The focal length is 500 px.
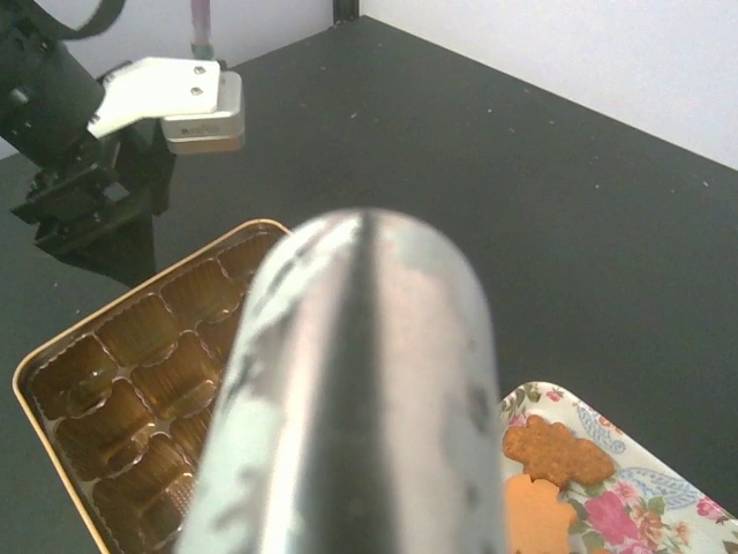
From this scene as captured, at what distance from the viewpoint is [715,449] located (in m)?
0.293

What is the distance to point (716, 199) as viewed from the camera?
1.449 feet

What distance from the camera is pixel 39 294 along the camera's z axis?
362mm

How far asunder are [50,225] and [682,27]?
1.756ft

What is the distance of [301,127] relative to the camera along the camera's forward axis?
515 mm

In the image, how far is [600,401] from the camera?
313 mm

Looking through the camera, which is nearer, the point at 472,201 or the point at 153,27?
the point at 472,201

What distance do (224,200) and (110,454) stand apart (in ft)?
0.792

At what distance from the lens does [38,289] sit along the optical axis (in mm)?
367

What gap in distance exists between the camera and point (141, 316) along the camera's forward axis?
0.297 meters

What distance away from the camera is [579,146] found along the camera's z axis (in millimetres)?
492

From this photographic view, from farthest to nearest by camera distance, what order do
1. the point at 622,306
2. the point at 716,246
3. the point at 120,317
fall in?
the point at 716,246
the point at 622,306
the point at 120,317

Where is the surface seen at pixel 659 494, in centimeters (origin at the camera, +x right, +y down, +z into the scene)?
(15.2, 11.4, 27.0)

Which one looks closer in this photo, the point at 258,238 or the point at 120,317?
the point at 120,317

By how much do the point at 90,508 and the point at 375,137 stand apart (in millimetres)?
399

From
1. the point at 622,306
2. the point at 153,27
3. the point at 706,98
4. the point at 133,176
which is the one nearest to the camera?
the point at 133,176

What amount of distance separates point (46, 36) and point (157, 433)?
212mm

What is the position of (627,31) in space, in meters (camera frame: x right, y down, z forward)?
(0.250, -0.238, 0.498)

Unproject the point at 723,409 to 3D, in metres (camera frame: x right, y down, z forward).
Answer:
(0.211, 0.079, 0.310)

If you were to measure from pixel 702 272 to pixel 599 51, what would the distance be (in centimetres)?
27.1

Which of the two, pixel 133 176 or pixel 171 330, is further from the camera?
pixel 171 330

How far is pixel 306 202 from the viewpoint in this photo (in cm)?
43.4

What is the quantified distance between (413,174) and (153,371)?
0.283 m
